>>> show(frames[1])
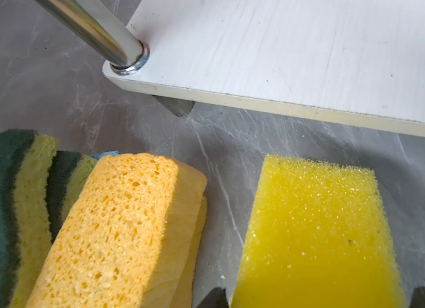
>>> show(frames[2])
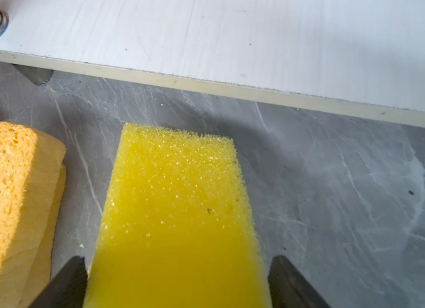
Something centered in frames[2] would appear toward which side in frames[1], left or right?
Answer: right
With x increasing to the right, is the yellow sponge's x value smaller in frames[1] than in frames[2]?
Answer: no
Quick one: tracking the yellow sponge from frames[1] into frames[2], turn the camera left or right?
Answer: left
